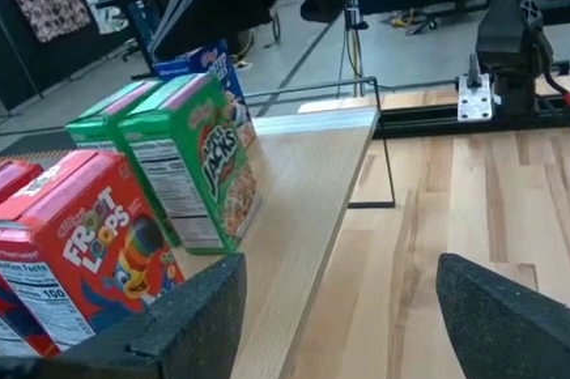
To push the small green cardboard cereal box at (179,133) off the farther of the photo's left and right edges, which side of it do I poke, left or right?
left
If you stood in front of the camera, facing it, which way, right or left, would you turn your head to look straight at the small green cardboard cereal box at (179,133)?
right
